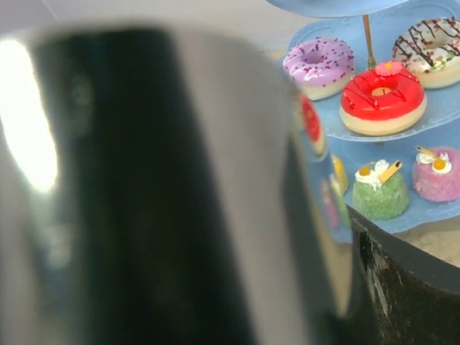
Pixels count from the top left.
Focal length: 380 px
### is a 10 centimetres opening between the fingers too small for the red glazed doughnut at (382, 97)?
no

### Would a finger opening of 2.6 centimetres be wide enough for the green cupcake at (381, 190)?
no

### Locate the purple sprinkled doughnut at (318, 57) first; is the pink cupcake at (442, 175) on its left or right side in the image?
right

